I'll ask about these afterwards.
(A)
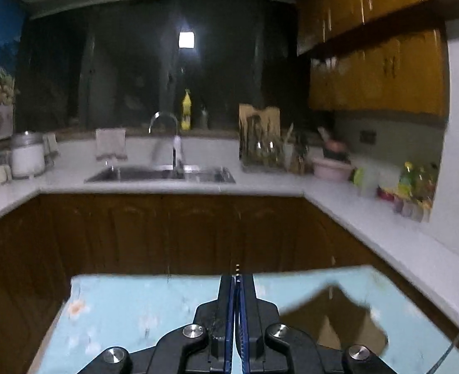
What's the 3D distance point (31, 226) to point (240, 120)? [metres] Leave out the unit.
1.40

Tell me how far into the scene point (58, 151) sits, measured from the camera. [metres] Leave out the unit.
1.61

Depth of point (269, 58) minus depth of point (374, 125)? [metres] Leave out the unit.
0.34

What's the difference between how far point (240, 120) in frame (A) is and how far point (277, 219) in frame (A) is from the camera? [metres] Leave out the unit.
0.32

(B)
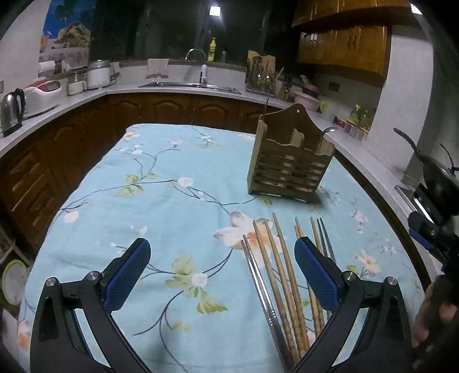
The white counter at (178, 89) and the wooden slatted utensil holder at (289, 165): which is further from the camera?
white counter

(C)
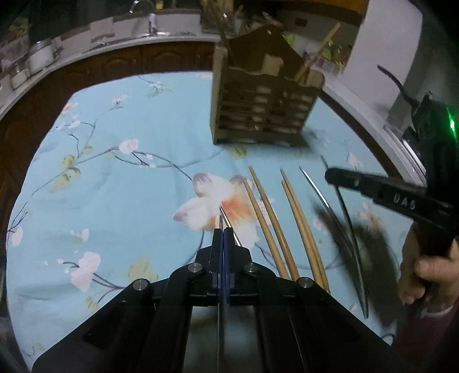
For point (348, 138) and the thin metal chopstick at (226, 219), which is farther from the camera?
point (348, 138)

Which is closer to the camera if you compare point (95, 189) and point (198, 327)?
point (198, 327)

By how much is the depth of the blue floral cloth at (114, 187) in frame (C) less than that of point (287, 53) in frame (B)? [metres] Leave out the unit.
1.25

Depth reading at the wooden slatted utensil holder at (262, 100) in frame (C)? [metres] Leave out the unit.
0.21

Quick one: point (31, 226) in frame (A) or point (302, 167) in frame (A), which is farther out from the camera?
point (302, 167) in frame (A)

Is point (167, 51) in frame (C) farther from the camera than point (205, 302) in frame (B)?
yes

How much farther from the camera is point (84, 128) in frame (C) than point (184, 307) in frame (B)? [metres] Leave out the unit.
0.08

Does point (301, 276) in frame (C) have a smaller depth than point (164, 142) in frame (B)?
yes

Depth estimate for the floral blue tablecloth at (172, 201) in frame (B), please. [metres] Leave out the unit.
0.30

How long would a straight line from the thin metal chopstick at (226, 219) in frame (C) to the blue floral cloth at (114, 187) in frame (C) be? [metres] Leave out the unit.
0.14

